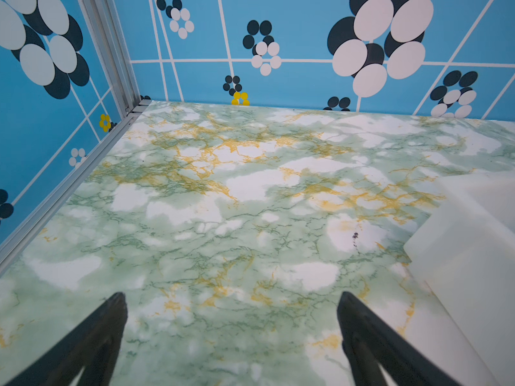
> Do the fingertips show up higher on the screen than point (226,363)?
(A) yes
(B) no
(A) yes
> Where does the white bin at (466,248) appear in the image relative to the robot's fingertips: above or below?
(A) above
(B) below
(A) above
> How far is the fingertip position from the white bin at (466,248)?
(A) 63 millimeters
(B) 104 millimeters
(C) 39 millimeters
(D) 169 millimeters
(D) 169 millimeters
